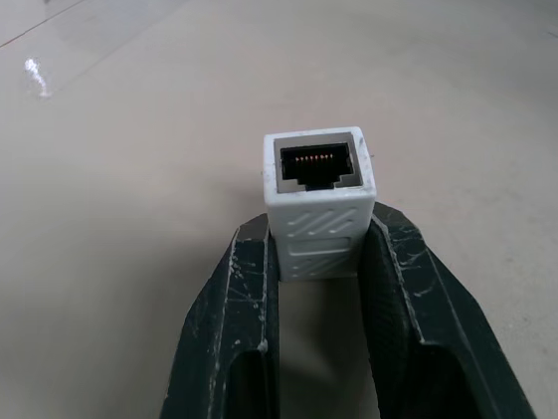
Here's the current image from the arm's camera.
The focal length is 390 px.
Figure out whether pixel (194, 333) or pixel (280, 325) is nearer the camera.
pixel (194, 333)
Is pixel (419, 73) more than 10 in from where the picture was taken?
No
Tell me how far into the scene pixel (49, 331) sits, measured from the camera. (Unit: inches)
4
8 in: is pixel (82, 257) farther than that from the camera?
No
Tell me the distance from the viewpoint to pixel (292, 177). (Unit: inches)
3
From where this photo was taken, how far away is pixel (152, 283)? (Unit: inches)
4
